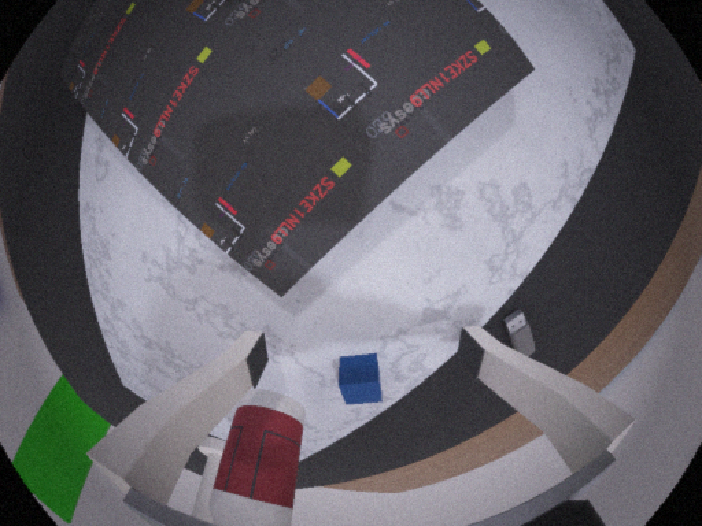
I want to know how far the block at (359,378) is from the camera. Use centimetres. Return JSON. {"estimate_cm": 12.1}
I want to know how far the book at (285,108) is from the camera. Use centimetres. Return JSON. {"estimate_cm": 6.3}
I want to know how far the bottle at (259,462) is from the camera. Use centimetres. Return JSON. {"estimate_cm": 11.0}
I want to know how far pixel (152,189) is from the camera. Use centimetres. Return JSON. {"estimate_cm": 8.9}
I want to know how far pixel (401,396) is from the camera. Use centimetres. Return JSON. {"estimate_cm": 16.0}
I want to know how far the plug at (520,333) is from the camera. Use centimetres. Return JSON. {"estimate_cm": 11.8}
